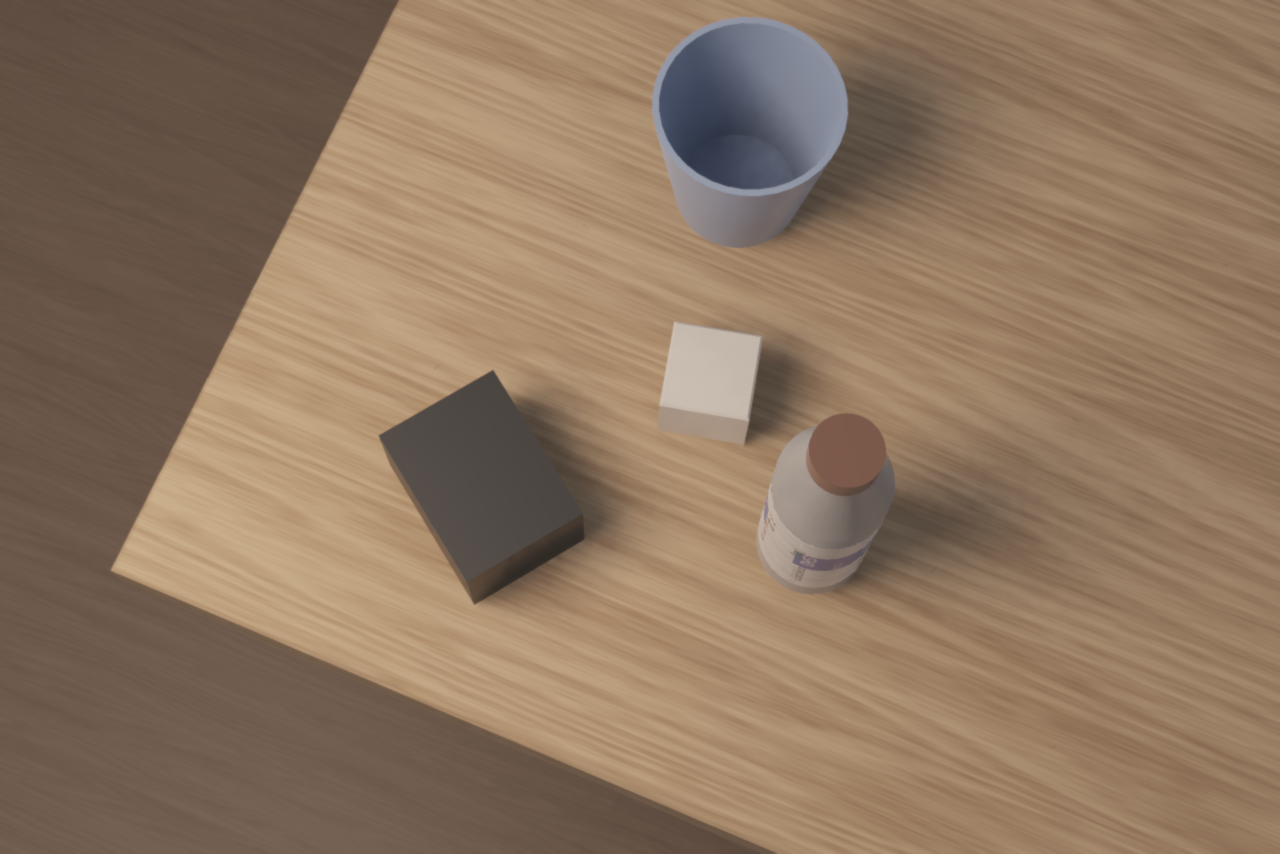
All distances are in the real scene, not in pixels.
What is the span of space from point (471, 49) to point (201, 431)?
231 mm

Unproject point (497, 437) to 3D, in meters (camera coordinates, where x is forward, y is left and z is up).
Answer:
(0.891, 0.063, -0.005)

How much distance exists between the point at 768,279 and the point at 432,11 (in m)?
0.217

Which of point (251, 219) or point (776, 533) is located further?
point (251, 219)

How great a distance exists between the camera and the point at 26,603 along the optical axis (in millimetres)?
1604

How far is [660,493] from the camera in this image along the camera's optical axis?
0.936m

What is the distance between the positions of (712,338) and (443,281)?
0.139m

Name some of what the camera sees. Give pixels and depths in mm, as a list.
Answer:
- block (484, 486): 884 mm
- bottle (825, 504): 803 mm

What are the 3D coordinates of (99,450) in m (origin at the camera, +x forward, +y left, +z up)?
(1.640, 0.438, -0.019)

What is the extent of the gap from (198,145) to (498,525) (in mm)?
938

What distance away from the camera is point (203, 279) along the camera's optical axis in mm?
1683

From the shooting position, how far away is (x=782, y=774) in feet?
2.952

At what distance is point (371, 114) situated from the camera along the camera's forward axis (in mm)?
988

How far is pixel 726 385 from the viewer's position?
90.8cm

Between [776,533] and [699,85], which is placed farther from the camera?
[699,85]

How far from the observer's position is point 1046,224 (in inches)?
38.44

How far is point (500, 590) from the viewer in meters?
0.922

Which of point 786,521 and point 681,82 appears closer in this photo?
point 786,521
